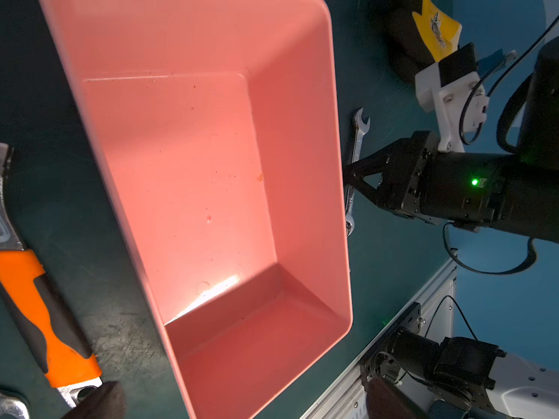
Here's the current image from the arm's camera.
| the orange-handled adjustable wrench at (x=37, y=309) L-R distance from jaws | left 0.129 m |
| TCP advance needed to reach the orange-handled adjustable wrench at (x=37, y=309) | 0.054 m |
